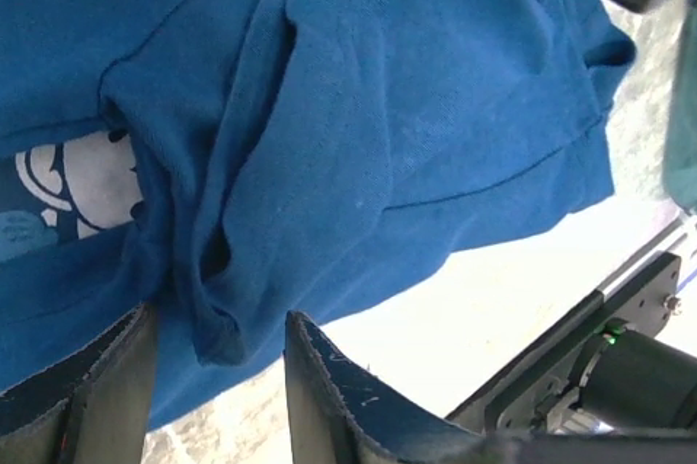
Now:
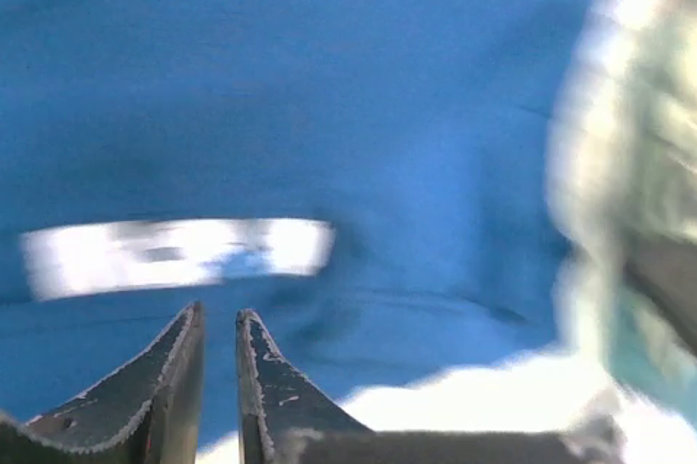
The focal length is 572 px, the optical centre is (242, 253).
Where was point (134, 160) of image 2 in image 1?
out of view
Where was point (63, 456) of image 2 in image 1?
on the gripper
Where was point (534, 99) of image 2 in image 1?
out of view
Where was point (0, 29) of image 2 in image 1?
out of view
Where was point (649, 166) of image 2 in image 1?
out of view
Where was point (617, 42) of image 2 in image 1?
out of view
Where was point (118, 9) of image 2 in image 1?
out of view
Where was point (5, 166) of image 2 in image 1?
out of view
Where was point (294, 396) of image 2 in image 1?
on the gripper
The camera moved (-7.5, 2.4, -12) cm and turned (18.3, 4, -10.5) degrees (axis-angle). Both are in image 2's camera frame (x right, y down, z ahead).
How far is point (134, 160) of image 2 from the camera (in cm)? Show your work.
Match in image 1: out of view, so can't triangulate
Depth ≈ 22.0 cm
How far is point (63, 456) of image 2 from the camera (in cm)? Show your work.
Match in image 1: it moves with the camera, so can't triangulate
Depth ≈ 4.2 cm
